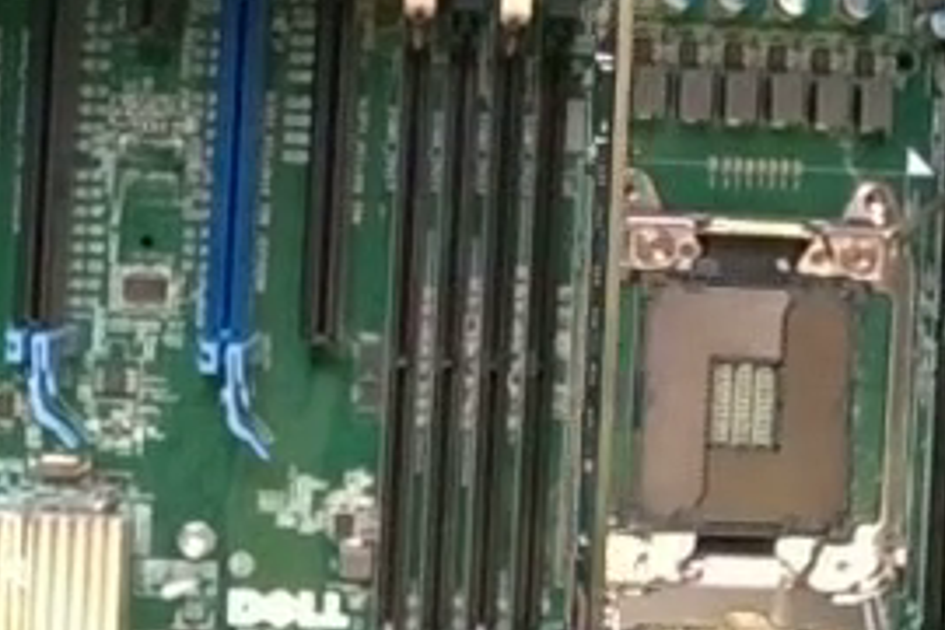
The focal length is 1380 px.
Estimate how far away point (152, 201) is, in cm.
30.7
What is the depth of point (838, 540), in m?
0.312
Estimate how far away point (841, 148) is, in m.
0.315
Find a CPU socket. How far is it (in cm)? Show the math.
Location: (747, 393)
Edge pixels: (751, 609), (768, 221)
Apparent size = √((768 - 751)² + (609 - 221)²) = 388 px
True size ≈ 8.7 cm
Depth = focal length × true size / apparent size = 1380 × 8.7 / 388 = 30.9 cm
